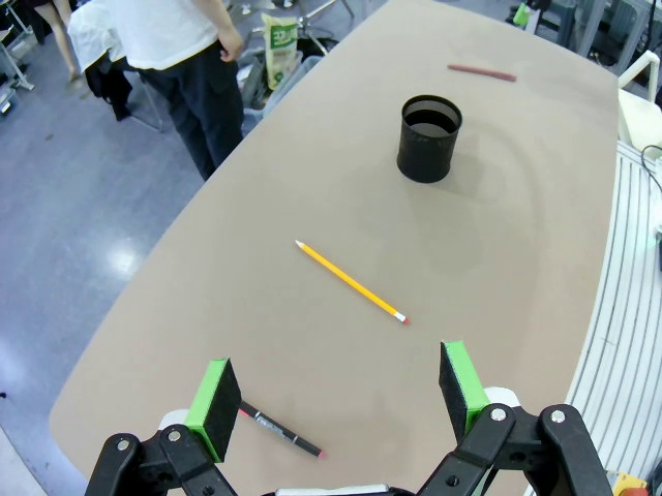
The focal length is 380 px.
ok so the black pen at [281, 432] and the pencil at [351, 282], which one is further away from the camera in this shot Farther: the pencil
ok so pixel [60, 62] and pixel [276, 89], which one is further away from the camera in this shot Farther: pixel [60, 62]
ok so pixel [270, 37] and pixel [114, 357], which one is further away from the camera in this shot Farther: pixel [270, 37]
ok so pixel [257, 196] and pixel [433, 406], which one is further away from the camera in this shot Farther: pixel [257, 196]
